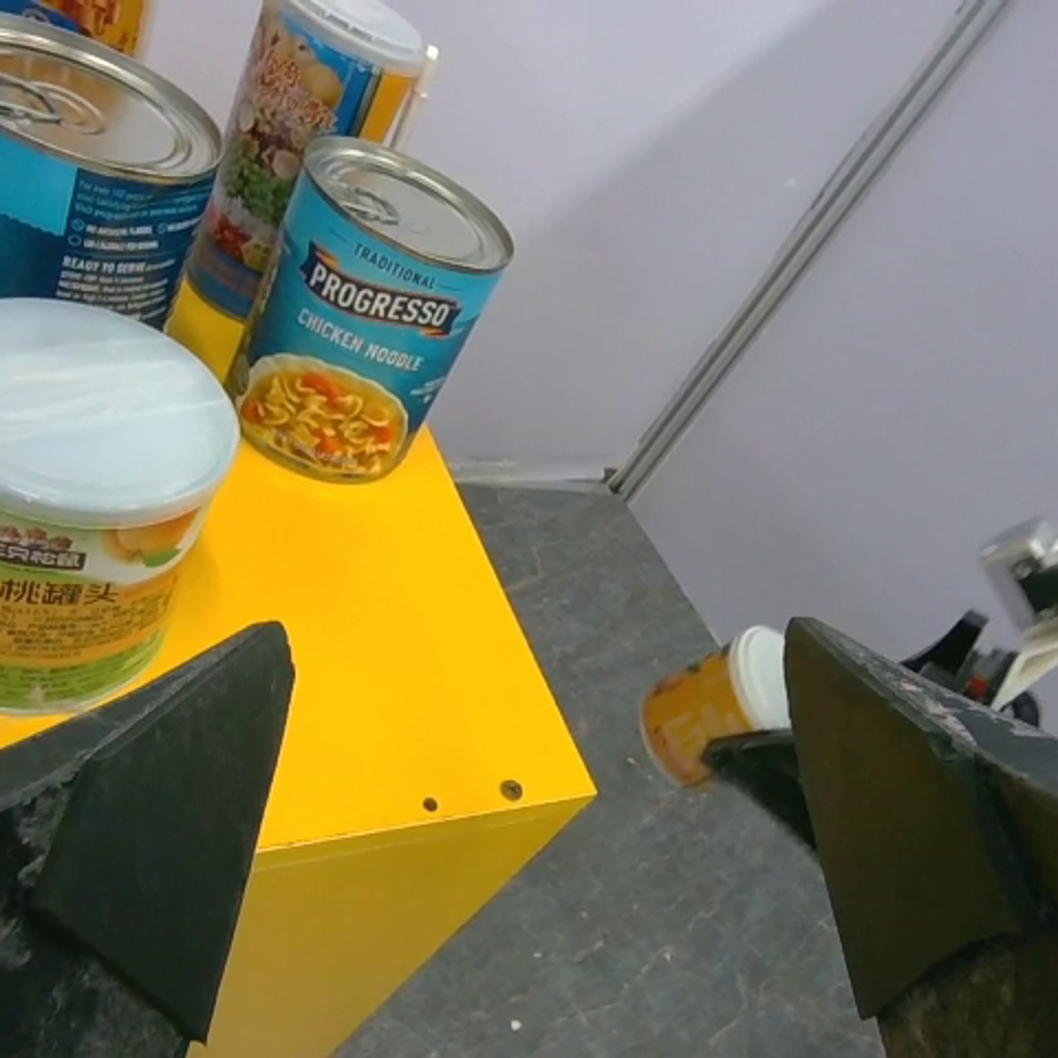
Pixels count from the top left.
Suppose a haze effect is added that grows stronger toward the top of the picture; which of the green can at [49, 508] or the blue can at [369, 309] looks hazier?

the blue can

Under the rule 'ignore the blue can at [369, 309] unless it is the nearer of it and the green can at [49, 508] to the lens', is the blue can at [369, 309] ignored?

yes

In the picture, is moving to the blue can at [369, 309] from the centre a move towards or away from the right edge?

away from

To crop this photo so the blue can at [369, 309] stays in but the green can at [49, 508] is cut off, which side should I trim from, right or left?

left

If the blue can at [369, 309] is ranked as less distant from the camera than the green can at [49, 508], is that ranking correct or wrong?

wrong

